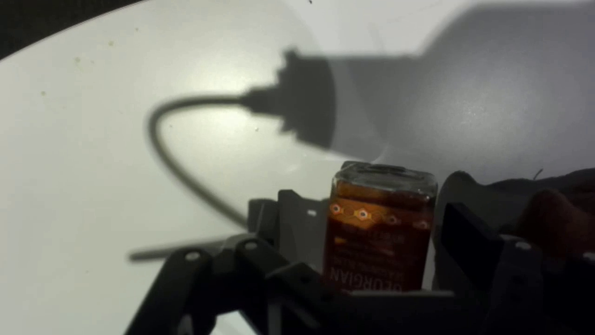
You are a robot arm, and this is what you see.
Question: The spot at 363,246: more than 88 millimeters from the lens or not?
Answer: Yes.

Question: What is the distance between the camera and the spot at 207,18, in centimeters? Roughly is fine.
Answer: 17 centimeters.

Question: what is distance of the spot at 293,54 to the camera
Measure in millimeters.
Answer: 171 millimeters.

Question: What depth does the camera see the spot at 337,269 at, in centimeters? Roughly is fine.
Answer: 15 centimeters.

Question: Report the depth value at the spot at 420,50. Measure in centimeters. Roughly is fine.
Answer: 17 centimeters.

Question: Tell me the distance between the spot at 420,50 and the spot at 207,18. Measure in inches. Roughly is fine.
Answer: 4 inches.

